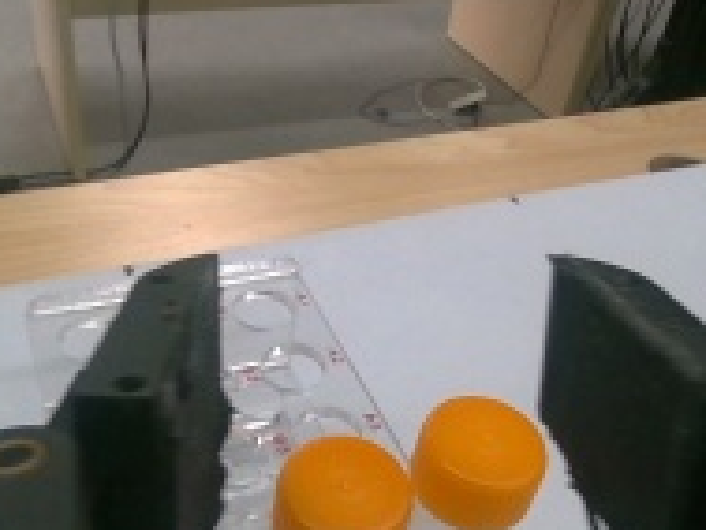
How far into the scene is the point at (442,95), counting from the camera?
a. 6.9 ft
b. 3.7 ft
a
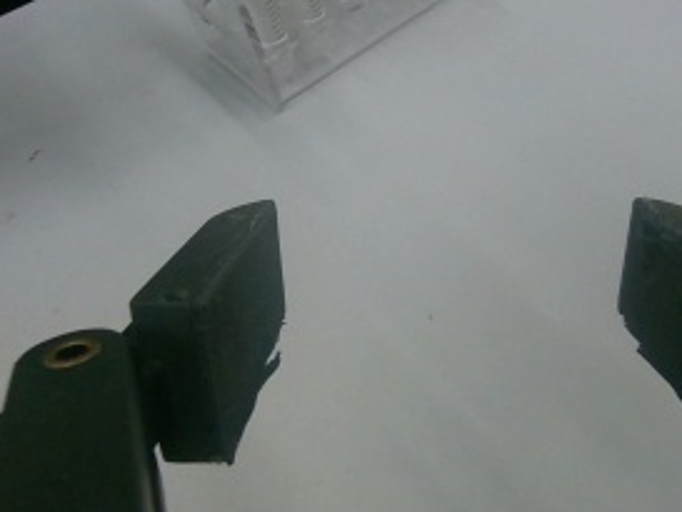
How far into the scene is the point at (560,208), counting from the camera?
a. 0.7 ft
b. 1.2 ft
a
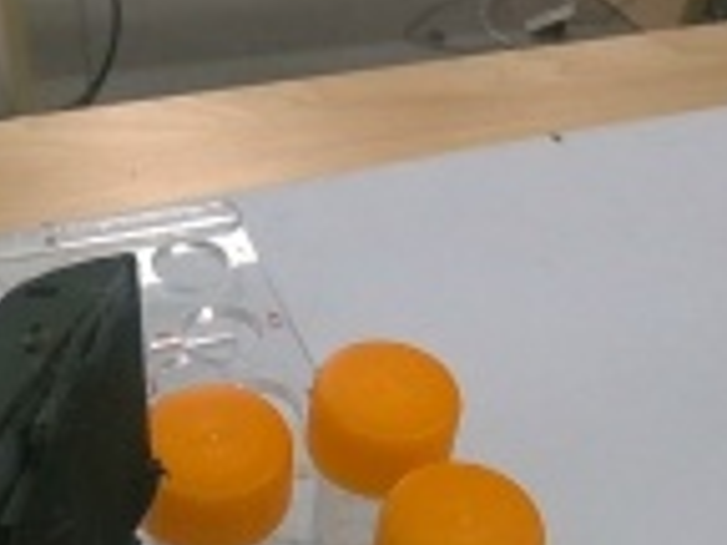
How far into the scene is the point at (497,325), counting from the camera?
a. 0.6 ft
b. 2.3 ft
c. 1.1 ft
c
